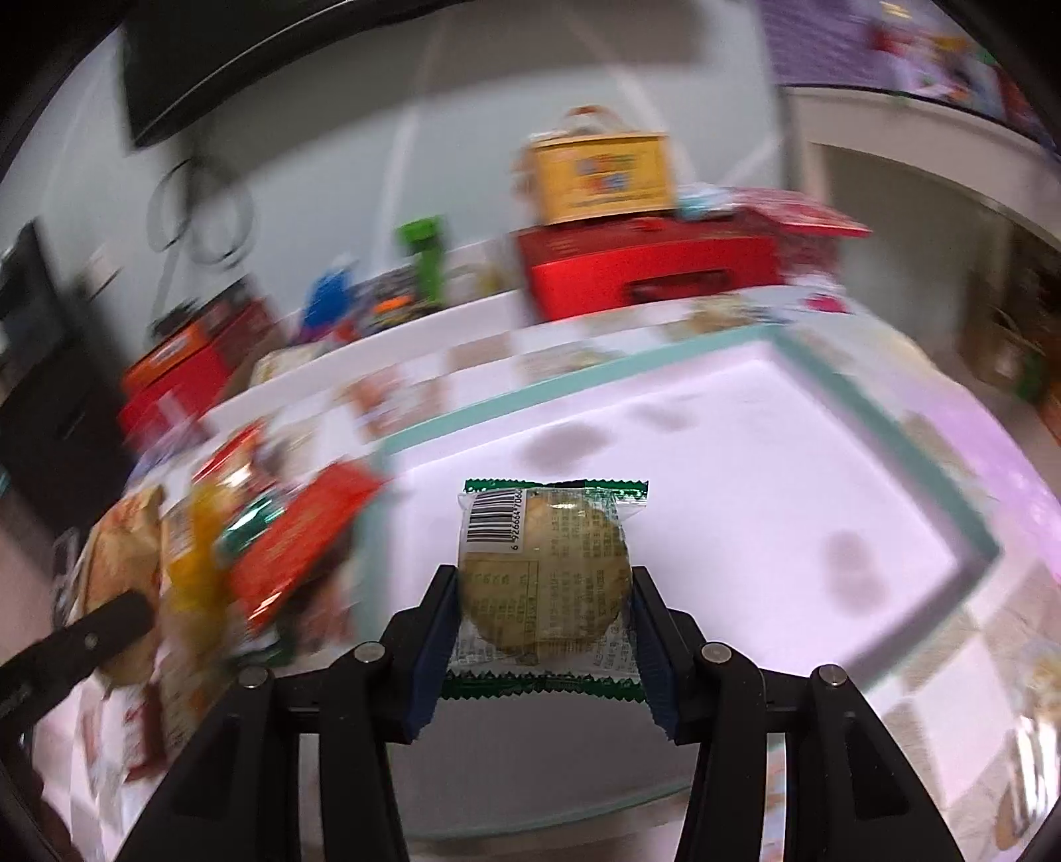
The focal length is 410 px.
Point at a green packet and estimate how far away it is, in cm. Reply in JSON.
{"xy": [543, 563], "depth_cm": 11.2}
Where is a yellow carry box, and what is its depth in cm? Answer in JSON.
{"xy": [583, 172], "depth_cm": 46.5}
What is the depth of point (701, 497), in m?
0.203
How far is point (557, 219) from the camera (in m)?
0.512
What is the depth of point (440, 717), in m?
0.152
